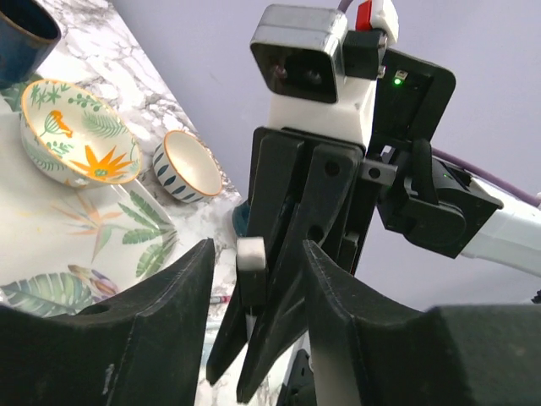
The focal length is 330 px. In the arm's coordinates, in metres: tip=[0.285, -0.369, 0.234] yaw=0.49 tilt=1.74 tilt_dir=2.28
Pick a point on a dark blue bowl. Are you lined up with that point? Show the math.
Dark blue bowl: pixel (25, 34)
Spot straight below the gripper: (258, 248)
Offset right in the picture ≈ -0.180 m
Offset up in the picture ≈ 0.208 m
Picture right, in the arm's axes = (cos(yaw), sin(yaw)) = (cos(0.49), sin(0.49)) = (0.882, 0.471)
Picture up, in the arm's axes = (-sin(yaw), cos(yaw)) = (-0.471, 0.882)
Move = offset right * picture right + offset up * picture up = -0.180 * (0.882, 0.471) + 0.208 * (-0.471, 0.882) = (-0.257, 0.099) m
New position = tip + move = (0.285, -0.369) + (-0.257, 0.099) = (0.028, -0.270) m
Distance to move = sqrt((-0.257)^2 + 0.099^2) = 0.275 m
Lined up (within 0.02 m)? 0.275 >= 0.02, so no
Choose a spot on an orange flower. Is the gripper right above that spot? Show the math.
Orange flower: pixel (59, 123)
Spot straight below the gripper: (258, 248)
Offset right in the picture ≈ -0.119 m
Offset up in the picture ≈ 0.225 m
Picture right, in the arm's axes = (cos(yaw), sin(yaw)) = (cos(0.49), sin(0.49)) = (0.882, 0.471)
Picture up, in the arm's axes = (-sin(yaw), cos(yaw)) = (-0.471, 0.882)
Move = offset right * picture right + offset up * picture up = -0.119 * (0.882, 0.471) + 0.225 * (-0.471, 0.882) = (-0.211, 0.142) m
New position = tip + move = (0.285, -0.369) + (-0.211, 0.142) = (0.074, -0.227) m
Distance to move = sqrt((-0.211)^2 + 0.142^2) = 0.254 m
Lined up (within 0.02 m)? 0.254 >= 0.02, so no
